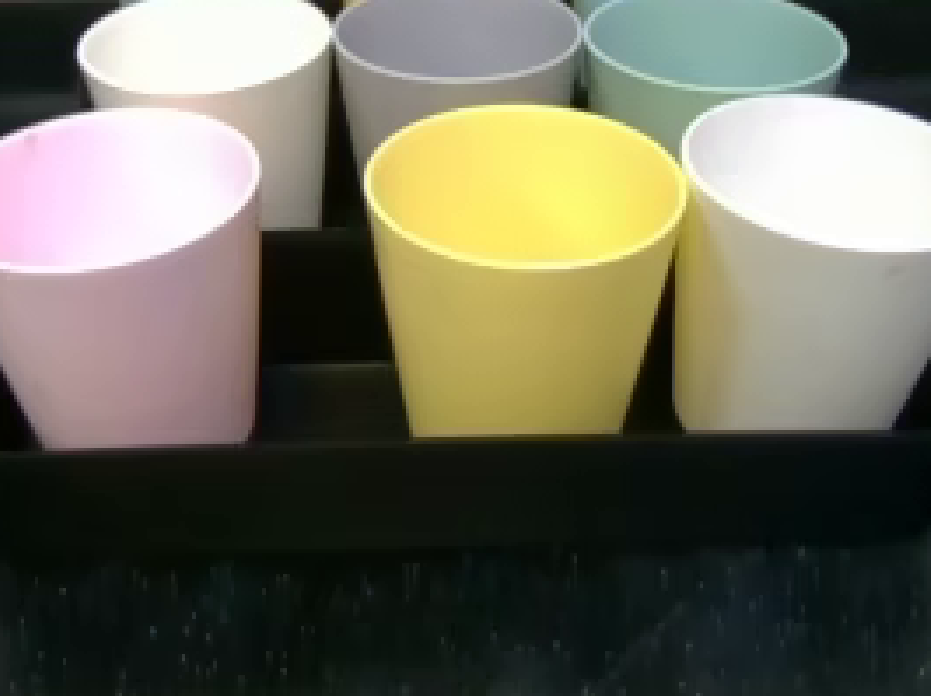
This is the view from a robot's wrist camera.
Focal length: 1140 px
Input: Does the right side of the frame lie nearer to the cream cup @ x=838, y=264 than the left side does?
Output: yes
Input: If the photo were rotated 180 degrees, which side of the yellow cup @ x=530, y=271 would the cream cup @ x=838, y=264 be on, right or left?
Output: left
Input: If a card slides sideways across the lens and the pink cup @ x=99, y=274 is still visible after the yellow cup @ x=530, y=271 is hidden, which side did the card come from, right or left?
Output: right
